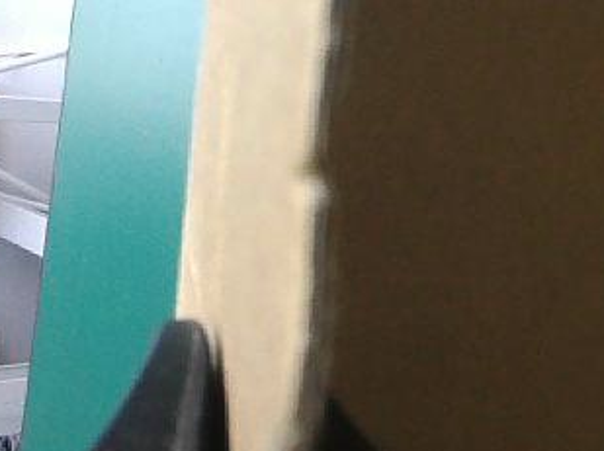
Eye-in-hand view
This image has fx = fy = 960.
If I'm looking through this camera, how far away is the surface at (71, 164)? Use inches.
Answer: Around 22.5 inches.
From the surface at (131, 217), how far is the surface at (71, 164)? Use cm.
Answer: Around 8.3 centimetres.
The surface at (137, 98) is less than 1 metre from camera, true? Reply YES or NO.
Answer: YES.
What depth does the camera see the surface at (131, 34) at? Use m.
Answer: Around 0.502 metres.
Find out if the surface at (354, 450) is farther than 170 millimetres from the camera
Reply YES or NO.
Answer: NO.
